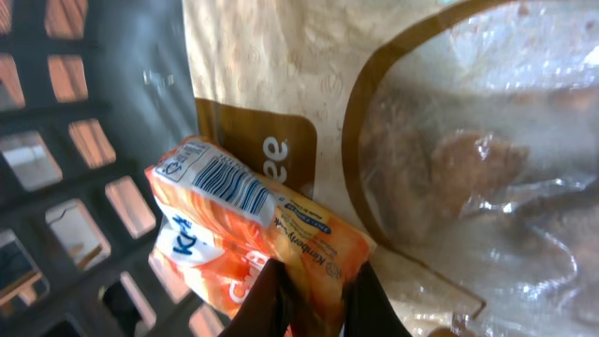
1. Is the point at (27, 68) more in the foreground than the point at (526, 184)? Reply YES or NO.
NO
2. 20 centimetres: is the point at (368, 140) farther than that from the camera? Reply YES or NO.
NO
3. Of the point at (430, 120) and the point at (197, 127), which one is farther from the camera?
the point at (197, 127)
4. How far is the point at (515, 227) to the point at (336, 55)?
7.5 centimetres
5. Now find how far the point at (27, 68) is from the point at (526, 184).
17.1 centimetres
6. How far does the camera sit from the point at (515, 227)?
8.9 centimetres
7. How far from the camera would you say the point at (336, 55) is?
9.7 centimetres
